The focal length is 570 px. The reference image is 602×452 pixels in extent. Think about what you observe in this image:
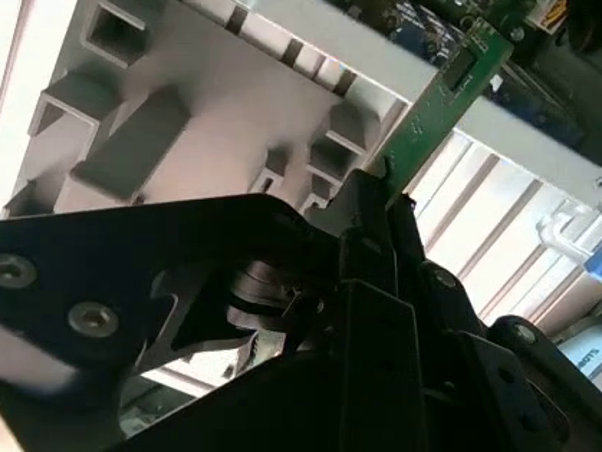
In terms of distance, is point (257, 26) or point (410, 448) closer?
point (410, 448)

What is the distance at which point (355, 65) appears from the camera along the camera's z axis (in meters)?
0.205

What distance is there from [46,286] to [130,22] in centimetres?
28.7

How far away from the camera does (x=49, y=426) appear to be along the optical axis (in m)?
0.071

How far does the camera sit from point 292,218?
0.119 m

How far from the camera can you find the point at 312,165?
36.5 cm

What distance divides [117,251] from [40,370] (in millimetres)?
23

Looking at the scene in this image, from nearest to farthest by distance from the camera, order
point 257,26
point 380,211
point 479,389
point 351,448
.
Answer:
point 351,448 < point 479,389 < point 380,211 < point 257,26

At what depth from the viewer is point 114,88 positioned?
387mm

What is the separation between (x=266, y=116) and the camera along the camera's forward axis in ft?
1.279

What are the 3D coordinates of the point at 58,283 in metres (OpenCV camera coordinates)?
(-0.033, 0.008, 0.079)

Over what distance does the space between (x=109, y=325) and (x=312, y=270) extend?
48 mm

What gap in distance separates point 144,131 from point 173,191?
8.2 centimetres

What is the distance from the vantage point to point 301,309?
11.7 cm

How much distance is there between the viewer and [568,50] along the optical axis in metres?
0.307

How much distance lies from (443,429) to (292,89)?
1.044 feet

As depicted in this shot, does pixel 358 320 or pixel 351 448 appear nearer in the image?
pixel 351 448

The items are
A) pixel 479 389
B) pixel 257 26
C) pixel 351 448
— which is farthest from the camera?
pixel 257 26

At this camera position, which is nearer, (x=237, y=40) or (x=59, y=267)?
(x=59, y=267)

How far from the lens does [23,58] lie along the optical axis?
0.387m

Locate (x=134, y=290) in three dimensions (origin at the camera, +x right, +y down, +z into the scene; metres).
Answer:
(-0.024, 0.009, 0.084)

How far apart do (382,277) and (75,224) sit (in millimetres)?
57

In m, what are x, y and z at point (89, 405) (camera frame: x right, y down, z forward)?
(-0.027, 0.023, 0.074)
